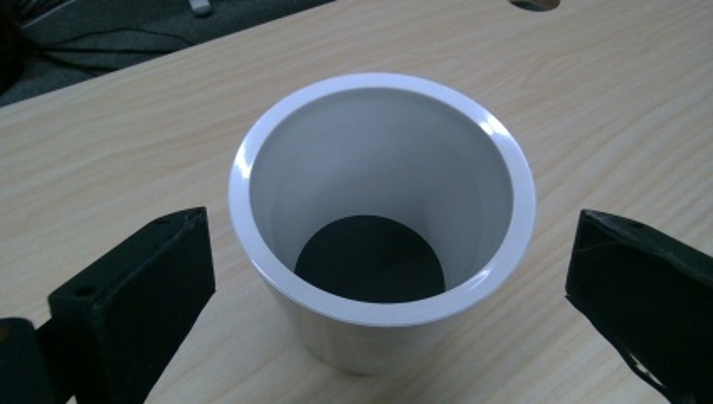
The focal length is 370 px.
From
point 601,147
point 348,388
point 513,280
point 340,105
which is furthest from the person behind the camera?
point 601,147

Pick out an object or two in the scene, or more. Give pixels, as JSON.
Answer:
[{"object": "cup", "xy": [382, 219]}]

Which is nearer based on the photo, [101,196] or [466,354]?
[466,354]

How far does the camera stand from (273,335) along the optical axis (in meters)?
0.17

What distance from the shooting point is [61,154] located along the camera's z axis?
0.23m

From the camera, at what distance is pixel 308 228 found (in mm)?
165

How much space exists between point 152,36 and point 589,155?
5.178 feet

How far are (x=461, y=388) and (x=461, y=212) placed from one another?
84mm

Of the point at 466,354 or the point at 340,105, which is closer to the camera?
the point at 340,105

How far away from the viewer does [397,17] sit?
0.31 m

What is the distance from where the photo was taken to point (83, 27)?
1.39 meters

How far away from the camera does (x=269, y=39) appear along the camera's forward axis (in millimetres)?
297

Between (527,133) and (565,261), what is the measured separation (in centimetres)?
9.1

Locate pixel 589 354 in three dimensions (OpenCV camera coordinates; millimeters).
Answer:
(108, 70, 168)

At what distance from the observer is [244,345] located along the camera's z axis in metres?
0.17

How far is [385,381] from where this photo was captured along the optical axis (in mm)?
162

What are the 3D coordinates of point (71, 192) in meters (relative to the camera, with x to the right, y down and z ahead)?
(-0.170, -0.006, 0.216)

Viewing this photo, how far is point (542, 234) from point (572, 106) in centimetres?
11.3
